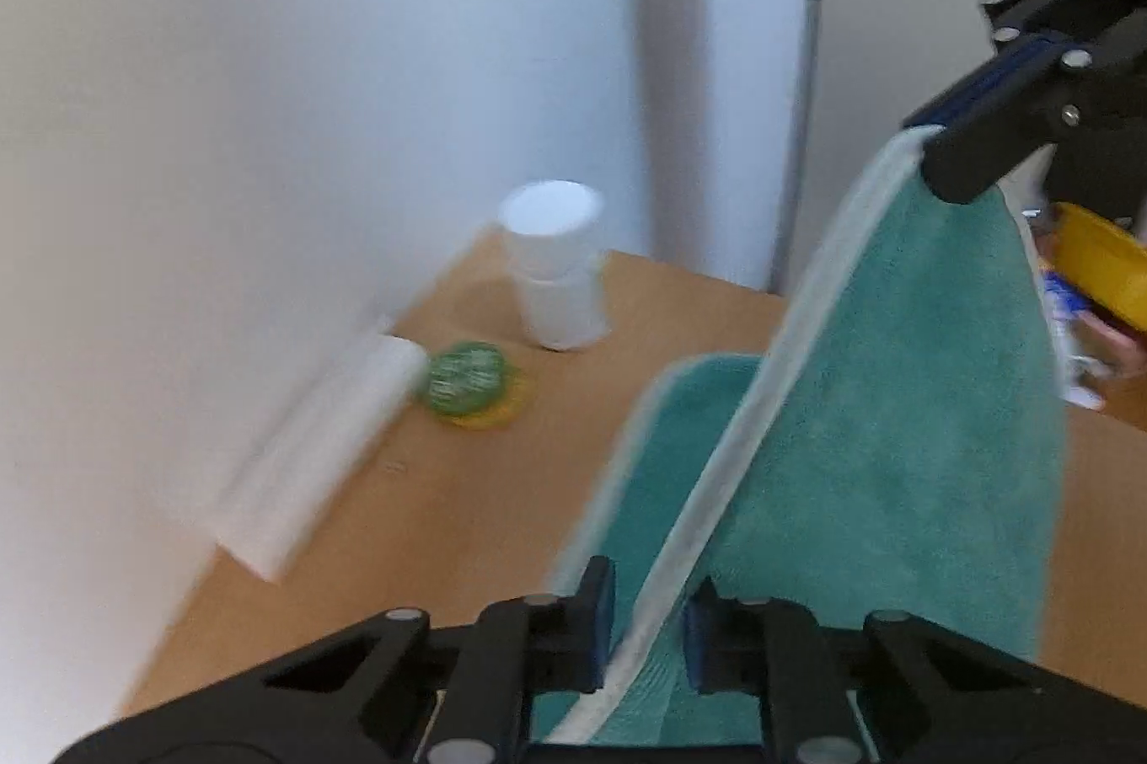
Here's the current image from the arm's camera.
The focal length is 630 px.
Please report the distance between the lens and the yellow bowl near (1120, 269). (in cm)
The depth is 84.6 cm.
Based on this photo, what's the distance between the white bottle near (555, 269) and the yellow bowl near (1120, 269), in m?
Around 1.058 m.
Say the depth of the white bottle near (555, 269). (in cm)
Estimated at 23.1 cm.
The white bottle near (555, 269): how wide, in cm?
3.7 cm
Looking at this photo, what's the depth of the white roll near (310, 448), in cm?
Roughly 22.7 cm.
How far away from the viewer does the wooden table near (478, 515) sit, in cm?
22.8 cm.
